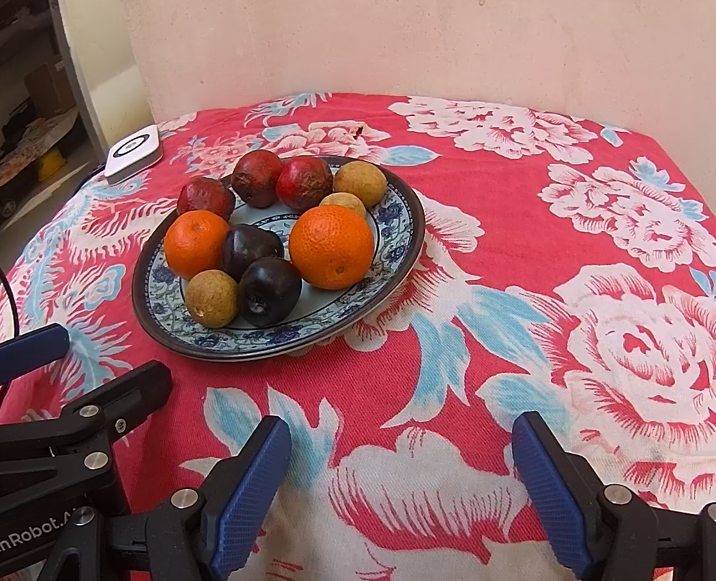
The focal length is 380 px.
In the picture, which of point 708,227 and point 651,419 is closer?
point 651,419

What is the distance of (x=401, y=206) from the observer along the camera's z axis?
0.188m

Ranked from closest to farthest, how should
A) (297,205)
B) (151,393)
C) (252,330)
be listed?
1. (151,393)
2. (252,330)
3. (297,205)

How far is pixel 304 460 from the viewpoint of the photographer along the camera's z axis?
0.116 metres

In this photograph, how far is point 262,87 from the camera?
0.347m

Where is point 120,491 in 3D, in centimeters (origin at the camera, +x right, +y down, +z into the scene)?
(-6.4, 5.0, 7.6)

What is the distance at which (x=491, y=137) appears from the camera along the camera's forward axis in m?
0.262

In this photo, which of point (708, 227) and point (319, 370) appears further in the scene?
point (708, 227)

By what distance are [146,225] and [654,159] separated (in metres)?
0.400

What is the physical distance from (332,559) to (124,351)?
0.438 feet

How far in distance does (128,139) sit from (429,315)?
0.371m

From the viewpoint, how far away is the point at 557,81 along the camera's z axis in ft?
0.903

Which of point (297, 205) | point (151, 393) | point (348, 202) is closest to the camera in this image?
point (151, 393)

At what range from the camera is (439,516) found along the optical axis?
0.322ft

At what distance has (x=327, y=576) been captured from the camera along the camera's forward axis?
0.089m

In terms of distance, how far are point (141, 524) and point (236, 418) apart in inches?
2.50

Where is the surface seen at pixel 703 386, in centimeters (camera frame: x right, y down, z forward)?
(14.4, 3.8, 10.7)

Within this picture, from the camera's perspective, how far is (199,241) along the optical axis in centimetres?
16.1

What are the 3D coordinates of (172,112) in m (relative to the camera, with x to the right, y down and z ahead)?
(-0.224, -0.212, 0.381)

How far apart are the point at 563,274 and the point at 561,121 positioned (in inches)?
8.24

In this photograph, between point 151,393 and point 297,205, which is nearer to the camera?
point 151,393

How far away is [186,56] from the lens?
0.326m

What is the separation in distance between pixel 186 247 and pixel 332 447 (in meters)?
0.107
